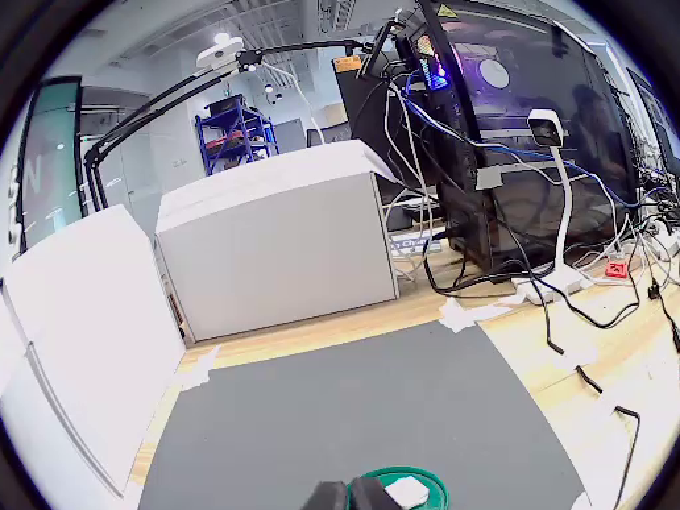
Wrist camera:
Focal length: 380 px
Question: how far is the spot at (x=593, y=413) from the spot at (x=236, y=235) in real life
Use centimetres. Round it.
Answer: 50 centimetres.

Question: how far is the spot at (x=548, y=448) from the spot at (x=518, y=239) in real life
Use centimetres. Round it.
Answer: 36 centimetres.

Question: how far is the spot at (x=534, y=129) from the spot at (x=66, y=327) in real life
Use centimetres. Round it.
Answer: 61 centimetres.

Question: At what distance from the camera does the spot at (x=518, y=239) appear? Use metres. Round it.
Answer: 0.50 metres.

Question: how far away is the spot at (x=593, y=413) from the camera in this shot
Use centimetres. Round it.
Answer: 21 centimetres.

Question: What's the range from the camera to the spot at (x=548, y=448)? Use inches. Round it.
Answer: 8 inches.

